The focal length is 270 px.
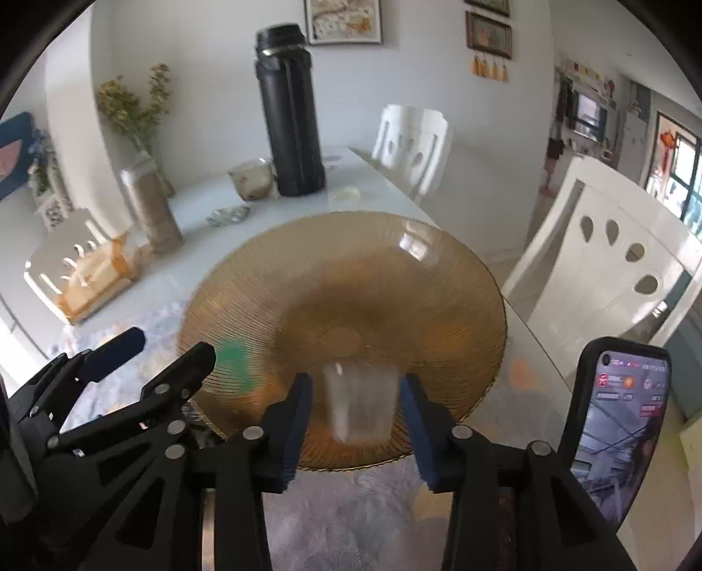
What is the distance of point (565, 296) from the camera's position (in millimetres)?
443

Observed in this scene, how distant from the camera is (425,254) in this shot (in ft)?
0.878

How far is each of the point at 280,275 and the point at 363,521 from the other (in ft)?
0.837

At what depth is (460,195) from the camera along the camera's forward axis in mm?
1144

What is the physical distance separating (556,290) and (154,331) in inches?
28.70

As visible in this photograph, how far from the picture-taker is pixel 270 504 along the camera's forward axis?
0.528 feet

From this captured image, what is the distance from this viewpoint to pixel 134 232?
57.0 centimetres

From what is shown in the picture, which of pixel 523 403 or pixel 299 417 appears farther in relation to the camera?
pixel 523 403

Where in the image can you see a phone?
[619,422]

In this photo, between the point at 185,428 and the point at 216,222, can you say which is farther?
the point at 216,222

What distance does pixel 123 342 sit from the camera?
5.19 inches

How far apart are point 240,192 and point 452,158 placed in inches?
36.61

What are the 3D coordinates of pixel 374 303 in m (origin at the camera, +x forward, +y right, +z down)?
(0.292, 0.022, -0.009)

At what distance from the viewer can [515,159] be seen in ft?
3.402

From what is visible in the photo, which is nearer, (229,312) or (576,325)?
(229,312)

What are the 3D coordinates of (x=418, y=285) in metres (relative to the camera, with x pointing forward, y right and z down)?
(0.271, 0.066, -0.027)

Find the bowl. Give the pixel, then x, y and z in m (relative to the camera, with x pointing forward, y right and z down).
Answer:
(439, 299), at (0.252, 0.082, -0.012)

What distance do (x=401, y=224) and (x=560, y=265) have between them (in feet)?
1.375

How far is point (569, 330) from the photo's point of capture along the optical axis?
1.445 feet
